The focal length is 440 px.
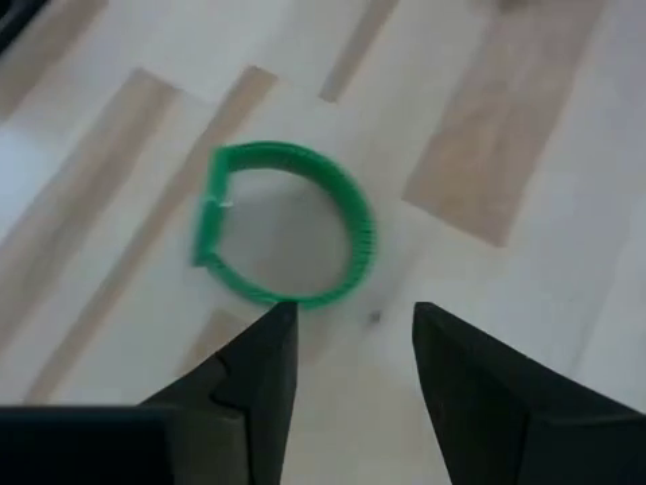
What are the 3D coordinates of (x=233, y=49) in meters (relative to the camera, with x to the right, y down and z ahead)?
(-0.041, -0.087, 0.198)

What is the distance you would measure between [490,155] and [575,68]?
0.064 meters

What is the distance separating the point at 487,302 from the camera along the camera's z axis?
0.567 feet

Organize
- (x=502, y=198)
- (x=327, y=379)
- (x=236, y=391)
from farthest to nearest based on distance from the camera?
(x=502, y=198) → (x=327, y=379) → (x=236, y=391)

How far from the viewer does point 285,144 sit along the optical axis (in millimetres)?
160

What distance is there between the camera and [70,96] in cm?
18.8

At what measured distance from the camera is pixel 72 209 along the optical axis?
6.87 inches

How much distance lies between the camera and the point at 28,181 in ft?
0.581

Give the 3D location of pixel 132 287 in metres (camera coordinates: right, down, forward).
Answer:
(-0.073, 0.017, 0.168)

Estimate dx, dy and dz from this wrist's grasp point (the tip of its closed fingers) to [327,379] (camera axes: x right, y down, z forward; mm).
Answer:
(-7, 31, 53)

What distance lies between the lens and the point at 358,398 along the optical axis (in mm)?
161

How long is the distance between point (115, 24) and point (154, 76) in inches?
1.33

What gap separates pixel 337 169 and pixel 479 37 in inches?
4.19

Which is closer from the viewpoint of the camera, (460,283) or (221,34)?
(460,283)

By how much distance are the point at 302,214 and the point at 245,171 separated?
0.030m

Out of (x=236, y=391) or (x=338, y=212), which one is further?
(x=338, y=212)

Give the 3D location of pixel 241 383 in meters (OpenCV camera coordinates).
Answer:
(-0.012, 0.021, 0.065)

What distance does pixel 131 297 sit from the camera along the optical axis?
0.167 meters

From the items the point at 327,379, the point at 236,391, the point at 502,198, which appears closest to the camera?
the point at 236,391

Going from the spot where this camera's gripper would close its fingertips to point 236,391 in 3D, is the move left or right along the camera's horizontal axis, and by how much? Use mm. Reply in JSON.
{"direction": "left", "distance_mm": 22}

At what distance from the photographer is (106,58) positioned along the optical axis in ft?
0.637

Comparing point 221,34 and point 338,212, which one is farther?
point 221,34

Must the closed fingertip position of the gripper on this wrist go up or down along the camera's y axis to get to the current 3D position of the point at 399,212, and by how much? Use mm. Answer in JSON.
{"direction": "up", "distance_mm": 32}

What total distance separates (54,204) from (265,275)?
0.091 metres

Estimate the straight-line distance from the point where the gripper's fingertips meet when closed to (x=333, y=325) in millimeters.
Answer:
60

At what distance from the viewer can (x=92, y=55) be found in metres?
0.194

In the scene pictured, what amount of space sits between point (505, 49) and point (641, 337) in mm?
138
